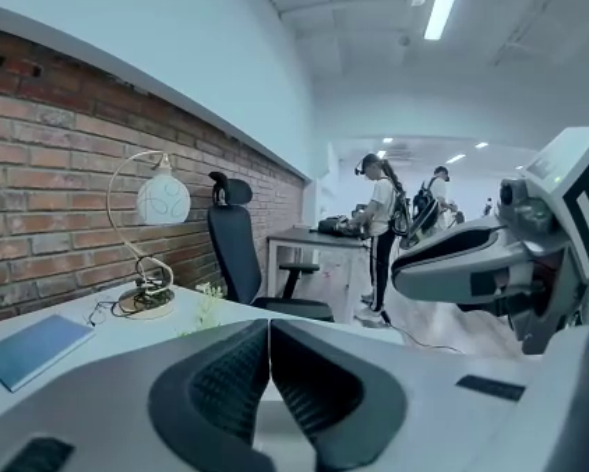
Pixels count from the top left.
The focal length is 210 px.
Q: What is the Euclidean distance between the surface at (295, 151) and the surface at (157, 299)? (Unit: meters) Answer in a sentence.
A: In the real scene, the surface at (295, 151) and the surface at (157, 299) are separated by 1.91 m, point to point.
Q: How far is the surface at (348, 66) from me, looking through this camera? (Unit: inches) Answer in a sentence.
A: In this image, the depth of the surface at (348, 66) is roughly 102 in.
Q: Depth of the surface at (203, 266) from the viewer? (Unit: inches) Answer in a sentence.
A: Relative to the camera, the surface at (203, 266) sits at a depth of 40 in.
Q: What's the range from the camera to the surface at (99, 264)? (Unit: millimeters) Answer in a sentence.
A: The surface at (99, 264) appears at a camera distance of 501 mm.
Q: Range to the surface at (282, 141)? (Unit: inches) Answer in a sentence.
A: Measured from the camera, the surface at (282, 141) is 65 in away.
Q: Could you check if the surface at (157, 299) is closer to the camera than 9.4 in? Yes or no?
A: No.
